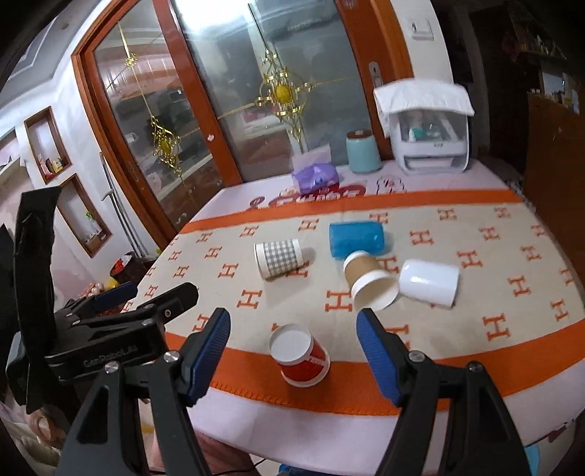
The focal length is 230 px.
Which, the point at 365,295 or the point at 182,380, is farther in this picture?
the point at 365,295

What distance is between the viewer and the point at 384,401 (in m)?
0.217

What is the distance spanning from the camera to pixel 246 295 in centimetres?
43.3

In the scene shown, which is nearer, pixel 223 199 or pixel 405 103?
pixel 405 103

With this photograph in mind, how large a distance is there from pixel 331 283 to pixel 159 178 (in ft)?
4.494

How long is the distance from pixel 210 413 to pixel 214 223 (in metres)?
0.599

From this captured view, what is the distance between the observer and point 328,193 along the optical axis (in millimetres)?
657

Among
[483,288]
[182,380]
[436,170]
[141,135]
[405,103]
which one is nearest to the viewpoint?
[182,380]

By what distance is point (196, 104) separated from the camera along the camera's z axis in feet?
2.374

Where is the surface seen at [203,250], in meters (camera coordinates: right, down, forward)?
(-0.261, -0.004, 0.614)

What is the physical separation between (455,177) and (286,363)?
69.2cm

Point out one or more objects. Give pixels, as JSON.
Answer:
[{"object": "glass doors", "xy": [205, 121]}]

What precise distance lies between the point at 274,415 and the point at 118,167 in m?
1.496

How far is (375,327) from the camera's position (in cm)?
9.9

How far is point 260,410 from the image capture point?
0.826 feet

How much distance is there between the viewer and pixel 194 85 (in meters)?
0.663

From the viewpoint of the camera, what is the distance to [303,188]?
0.671m

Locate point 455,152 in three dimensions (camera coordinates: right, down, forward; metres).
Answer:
(0.495, -0.303, 0.497)
